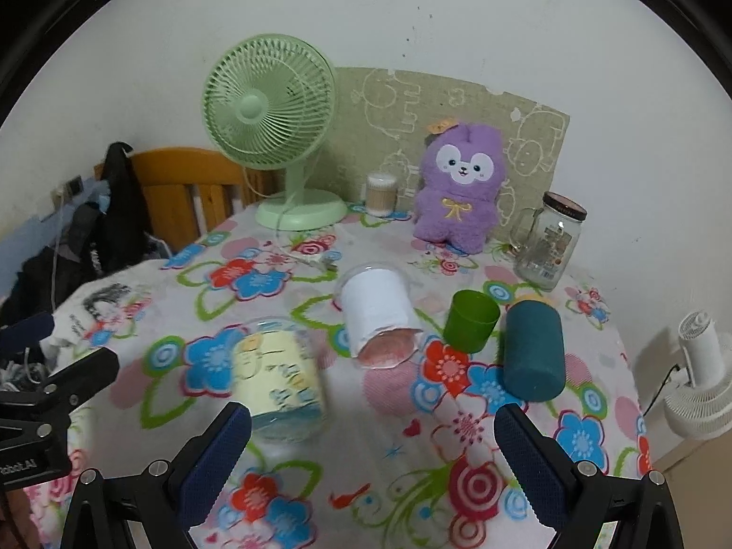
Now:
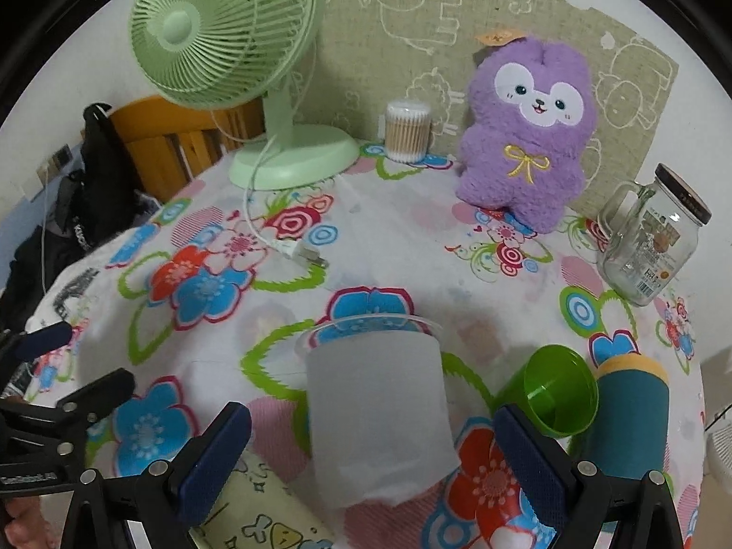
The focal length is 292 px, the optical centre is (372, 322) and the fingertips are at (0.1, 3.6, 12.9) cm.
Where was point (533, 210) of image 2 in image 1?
[463, 238]
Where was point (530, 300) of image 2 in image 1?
[462, 286]
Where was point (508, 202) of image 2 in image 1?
[447, 235]
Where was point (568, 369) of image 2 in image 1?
[484, 304]
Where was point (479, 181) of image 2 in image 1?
[427, 223]
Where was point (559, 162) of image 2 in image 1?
[477, 205]
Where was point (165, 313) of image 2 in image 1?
[227, 293]
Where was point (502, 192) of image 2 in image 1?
[442, 229]
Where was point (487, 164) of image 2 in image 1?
[431, 212]
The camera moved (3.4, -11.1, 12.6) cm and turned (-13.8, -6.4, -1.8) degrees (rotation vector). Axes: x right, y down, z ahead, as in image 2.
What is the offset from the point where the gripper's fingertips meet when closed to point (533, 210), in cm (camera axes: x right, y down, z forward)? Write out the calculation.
Same point in image 1: (463, 238)
Lens distortion: too large to triangulate
Depth by eye ≈ 24.2 cm
Right of the camera ≈ 15.9 cm
Down from the camera ≈ -11.0 cm
From the fingertips = (right, down, depth) − fingertips = (15.9, -11.0, 24.2) − (0.1, 3.6, 12.9) = (15.8, -14.6, 11.3) cm
Between the fingers? no
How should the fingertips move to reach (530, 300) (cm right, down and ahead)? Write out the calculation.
Same point in image 1: (462, 286)
Lens distortion: noticeable, but triangulation still works here
Without the rotation = (462, 286) rotated by (13.8, 6.4, 1.8) degrees = (509, 211)
Parallax in y = 211 − 300 = -89 px
Pixels from centre = 211 − 322 = -111 px
Depth = (focal length × move down − pixels from centre × move ahead) / parallax = (292 × (-11.1) − (-111) × 12.6) / (-89) = (-3241.2 − (-1398.6)) / (-89) = -1842.6 / (-89) = 20.7 cm
Right of the camera ≈ 12.5 cm
Down from the camera ≈ -1.8 cm
From the fingertips = (right, down, depth) − fingertips = (12.5, -1.8, 20.7) − (0.1, 3.6, 12.9) = (12.4, -5.4, 7.8) cm
Between the fingers? no
